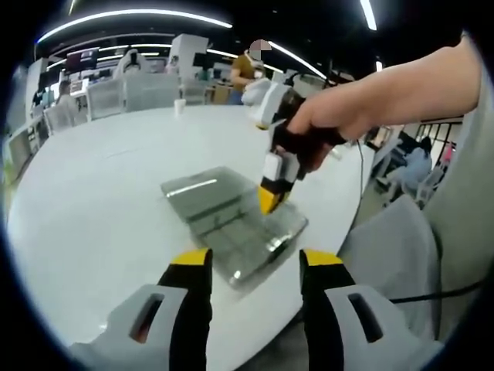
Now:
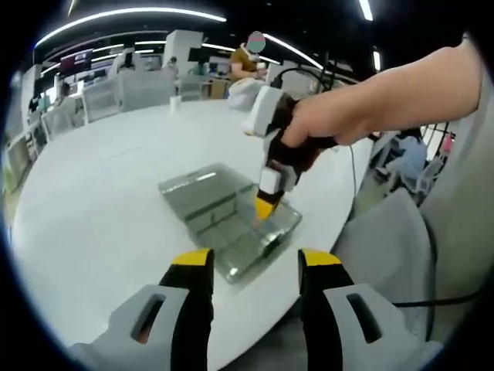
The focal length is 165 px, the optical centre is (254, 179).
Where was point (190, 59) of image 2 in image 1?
[194, 64]
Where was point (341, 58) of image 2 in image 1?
[344, 68]
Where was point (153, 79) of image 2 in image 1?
[158, 81]
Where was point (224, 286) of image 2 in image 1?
[226, 290]
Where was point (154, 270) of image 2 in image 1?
[155, 273]
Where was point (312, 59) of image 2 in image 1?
[316, 68]
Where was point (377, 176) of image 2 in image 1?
[377, 186]
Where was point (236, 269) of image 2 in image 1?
[240, 272]
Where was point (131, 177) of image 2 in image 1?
[133, 176]
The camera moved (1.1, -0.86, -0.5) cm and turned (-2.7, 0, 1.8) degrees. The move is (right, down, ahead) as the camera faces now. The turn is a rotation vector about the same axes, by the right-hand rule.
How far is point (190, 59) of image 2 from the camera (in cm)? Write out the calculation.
Same point in image 1: (194, 64)
Lens distortion: too large to triangulate
Depth ≈ 283.2 cm
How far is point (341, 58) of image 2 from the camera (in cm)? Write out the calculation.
Same point in image 1: (344, 68)
Lens distortion: too large to triangulate
Depth ≈ 341.3 cm
